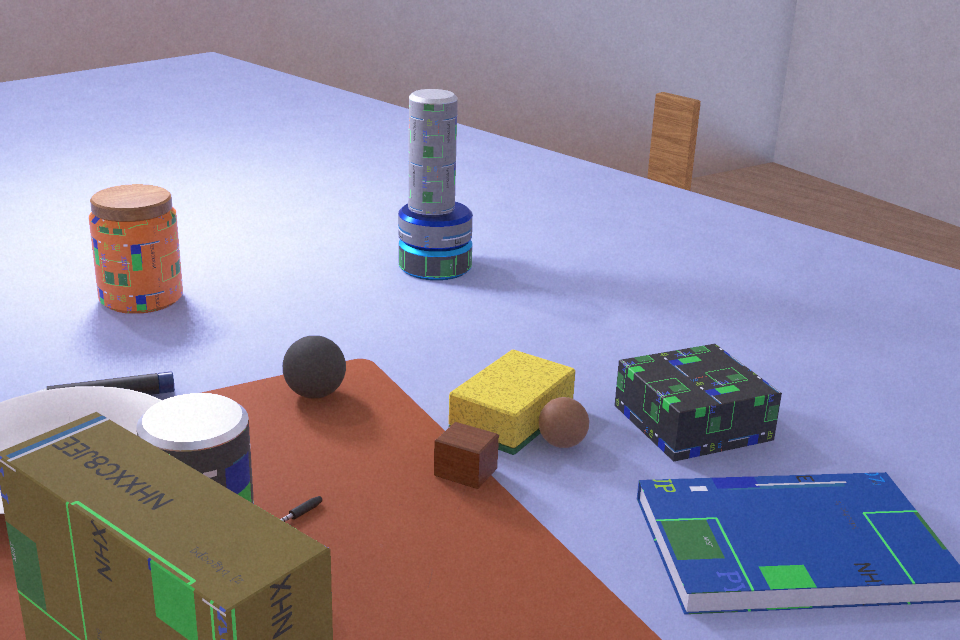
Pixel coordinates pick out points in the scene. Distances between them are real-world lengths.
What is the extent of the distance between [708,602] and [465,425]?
0.815ft

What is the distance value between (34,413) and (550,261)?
0.622 meters

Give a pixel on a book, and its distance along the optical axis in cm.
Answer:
(795, 543), 80.9 cm

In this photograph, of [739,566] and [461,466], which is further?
[461,466]

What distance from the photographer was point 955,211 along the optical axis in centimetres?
422.3

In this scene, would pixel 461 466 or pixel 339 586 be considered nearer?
pixel 339 586

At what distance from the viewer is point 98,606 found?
0.526 m

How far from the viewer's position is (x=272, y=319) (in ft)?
3.825

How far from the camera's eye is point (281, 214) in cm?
145.6

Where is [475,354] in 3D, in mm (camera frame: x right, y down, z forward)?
(-4, 34, 1108)

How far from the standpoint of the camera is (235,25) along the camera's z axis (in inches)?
130.94

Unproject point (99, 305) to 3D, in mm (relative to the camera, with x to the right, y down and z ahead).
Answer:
(-401, -15, 1183)

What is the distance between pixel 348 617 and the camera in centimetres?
74.7

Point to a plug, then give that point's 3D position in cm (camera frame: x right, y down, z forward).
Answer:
(303, 508), at (-13.3, 14.2, 84.8)

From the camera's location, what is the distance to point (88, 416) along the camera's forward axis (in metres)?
0.584

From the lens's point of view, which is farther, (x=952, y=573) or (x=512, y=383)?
(x=512, y=383)

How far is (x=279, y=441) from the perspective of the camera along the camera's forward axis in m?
0.947

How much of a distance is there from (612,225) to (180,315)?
0.577 meters

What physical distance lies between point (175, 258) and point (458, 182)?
53.3cm
